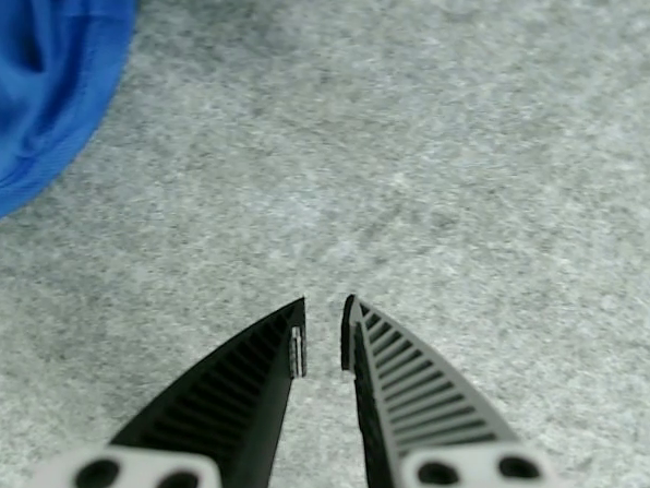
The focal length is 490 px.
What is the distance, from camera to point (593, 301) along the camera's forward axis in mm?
192

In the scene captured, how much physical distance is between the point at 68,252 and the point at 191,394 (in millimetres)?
120

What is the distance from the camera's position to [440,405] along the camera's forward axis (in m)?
0.090

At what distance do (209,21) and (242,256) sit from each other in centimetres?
8.2

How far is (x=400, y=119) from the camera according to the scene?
0.552ft

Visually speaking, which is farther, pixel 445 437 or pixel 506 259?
pixel 506 259

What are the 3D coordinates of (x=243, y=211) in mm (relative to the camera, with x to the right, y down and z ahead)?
(-30, -12, 181)

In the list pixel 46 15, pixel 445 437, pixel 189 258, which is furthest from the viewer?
pixel 189 258

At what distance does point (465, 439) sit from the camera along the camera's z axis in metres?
0.082

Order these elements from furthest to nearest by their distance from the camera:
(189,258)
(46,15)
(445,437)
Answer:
(189,258)
(46,15)
(445,437)

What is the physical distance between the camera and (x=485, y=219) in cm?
17.9

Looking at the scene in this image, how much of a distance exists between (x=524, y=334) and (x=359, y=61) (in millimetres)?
120

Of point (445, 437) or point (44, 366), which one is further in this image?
point (44, 366)

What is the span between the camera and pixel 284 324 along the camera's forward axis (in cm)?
12.4

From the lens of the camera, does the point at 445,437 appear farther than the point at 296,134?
No

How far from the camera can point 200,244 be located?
0.186 m

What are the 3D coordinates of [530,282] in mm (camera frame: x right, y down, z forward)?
(77, 14, 188)

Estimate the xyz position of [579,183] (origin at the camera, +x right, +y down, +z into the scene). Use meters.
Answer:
(0.088, -0.021, 0.174)

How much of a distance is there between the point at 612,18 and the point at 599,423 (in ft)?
0.526

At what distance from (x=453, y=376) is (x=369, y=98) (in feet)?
0.332

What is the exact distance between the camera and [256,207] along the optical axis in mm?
181

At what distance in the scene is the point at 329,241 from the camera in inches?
7.27
